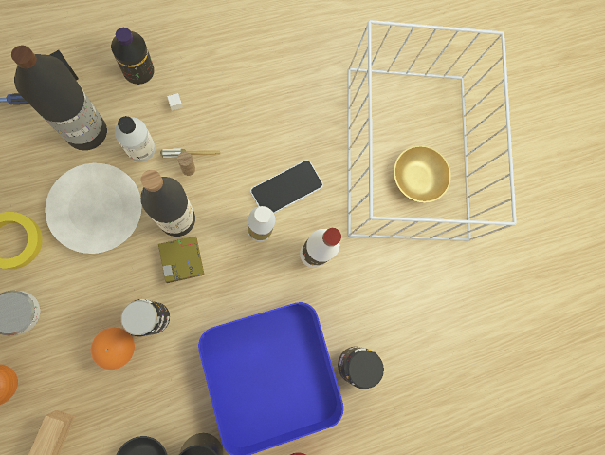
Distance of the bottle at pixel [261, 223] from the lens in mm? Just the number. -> 916
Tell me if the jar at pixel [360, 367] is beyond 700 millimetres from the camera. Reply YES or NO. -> YES
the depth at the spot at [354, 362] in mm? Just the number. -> 937
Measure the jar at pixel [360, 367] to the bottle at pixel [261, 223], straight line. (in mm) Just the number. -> 330
